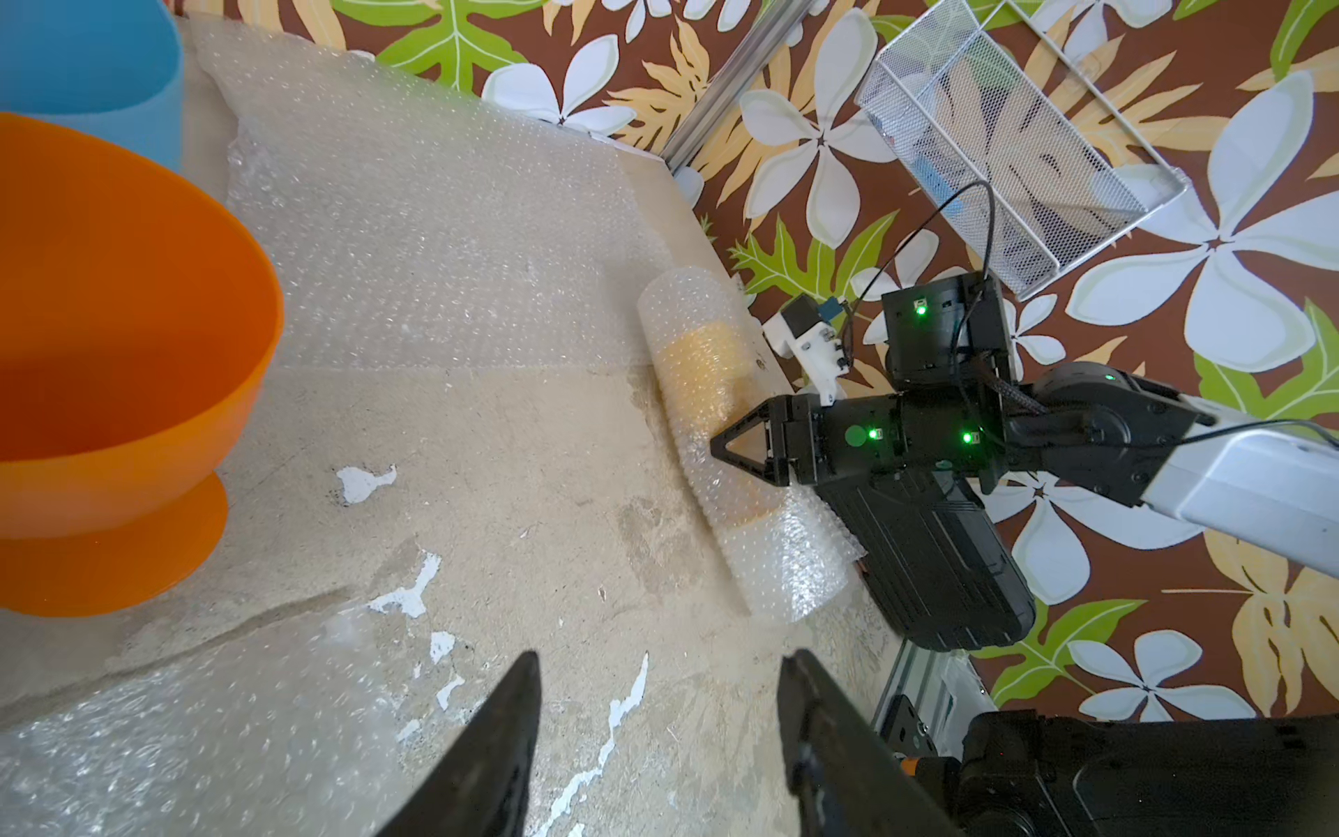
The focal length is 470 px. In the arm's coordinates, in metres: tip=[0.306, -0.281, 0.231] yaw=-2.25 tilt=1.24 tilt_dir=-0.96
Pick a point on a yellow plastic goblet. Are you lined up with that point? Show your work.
Yellow plastic goblet: at (707, 376)
Spot straight below the gripper: (387, 755)
Gap right in the picture ≈ 0.162 m
Gap up in the picture ≈ 0.271 m
Picture right, in the arm's axes = (cos(yaw), sin(yaw)) = (cos(-2.25), sin(-2.25)) = (-0.628, -0.778)
Picture up, in the arm's axes = (-sin(yaw), cos(yaw)) = (0.778, -0.628)
Move = gap right × picture right + gap up × picture up = 0.162 × (-0.628, -0.778) + 0.271 × (0.778, -0.628) = (0.109, -0.296) m
Target = tip + move = (0.306, -0.281) + (0.109, -0.296) = (0.415, -0.577) m
Distance to move = √(0.109² + (-0.296)²) = 0.315 m
Lined up (within 0.02 m)? 0.315 ≥ 0.02, so no
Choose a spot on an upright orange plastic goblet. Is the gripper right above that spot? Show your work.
Upright orange plastic goblet: at (109, 326)
Spot straight below the gripper: (387, 755)
Gap right in the picture ≈ -0.141 m
Gap up in the picture ≈ 0.092 m
Picture right, in the arm's axes = (cos(yaw), sin(yaw)) = (cos(-2.25), sin(-2.25)) = (-0.628, -0.778)
Picture up, in the arm's axes = (-sin(yaw), cos(yaw)) = (0.778, -0.628)
Move = gap right × picture right + gap up × picture up = -0.141 × (-0.628, -0.778) + 0.092 × (0.778, -0.628) = (0.160, 0.052) m
Target = tip + move = (0.306, -0.281) + (0.160, 0.052) = (0.466, -0.229) m
Distance to move = √(0.160² + 0.052²) = 0.168 m
Lined up (within 0.02 m)? 0.168 ≥ 0.02, so no
